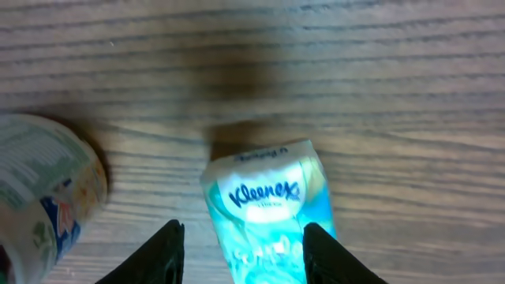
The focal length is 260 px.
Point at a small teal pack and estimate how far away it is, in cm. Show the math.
Location: (265, 184)
Edges: (216, 231), (330, 205)
Span in the image = √((330 − 216)² + (231 − 205)²) = 117 px
True span ≈ 5.2 cm
Distance from the camera = focal length × true span / span in the image = 260 × 5.2 / 117 = 11.6 cm
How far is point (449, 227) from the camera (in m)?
0.15
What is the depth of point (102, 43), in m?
0.11
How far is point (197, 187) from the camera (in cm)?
13.6
